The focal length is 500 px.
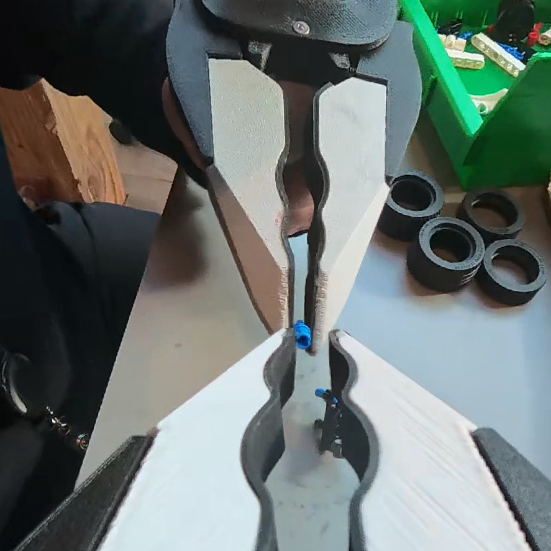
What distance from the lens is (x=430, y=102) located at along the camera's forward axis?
0.38 m

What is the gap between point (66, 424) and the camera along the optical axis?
0.27 metres

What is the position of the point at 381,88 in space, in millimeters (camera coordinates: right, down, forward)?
(39, -64, 197)

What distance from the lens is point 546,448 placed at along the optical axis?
0.823 ft

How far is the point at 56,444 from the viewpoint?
0.867 ft

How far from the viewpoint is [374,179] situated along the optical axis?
17.9 cm

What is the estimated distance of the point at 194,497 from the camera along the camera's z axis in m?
0.08

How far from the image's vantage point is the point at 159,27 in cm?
30.7

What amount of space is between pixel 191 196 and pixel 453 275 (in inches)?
6.92

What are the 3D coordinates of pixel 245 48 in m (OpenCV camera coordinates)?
(-0.010, -0.077, 0.203)

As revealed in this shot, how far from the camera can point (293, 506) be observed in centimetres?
22.9

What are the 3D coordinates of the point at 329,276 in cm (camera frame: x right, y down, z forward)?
(1.8, 0.2, 16.1)

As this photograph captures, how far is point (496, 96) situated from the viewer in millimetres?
416
